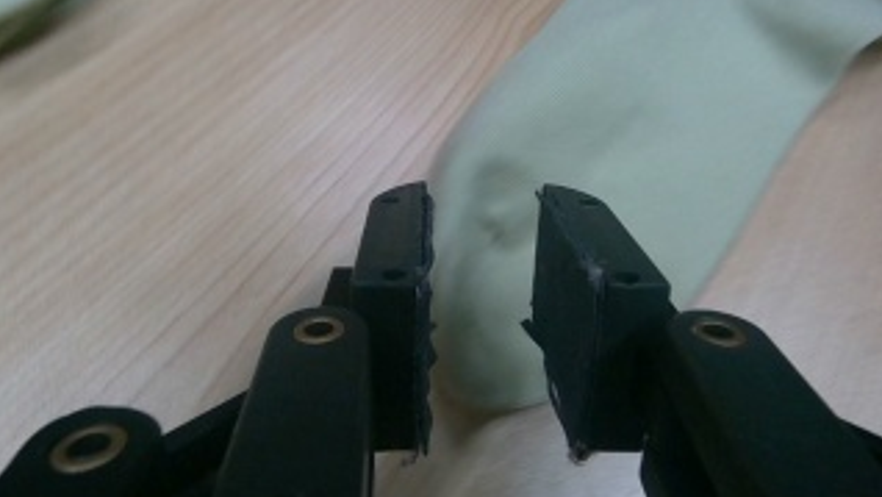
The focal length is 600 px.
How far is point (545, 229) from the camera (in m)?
0.10
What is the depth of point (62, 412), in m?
0.11
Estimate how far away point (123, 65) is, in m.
0.15
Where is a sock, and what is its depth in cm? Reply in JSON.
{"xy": [672, 93], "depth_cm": 15.6}
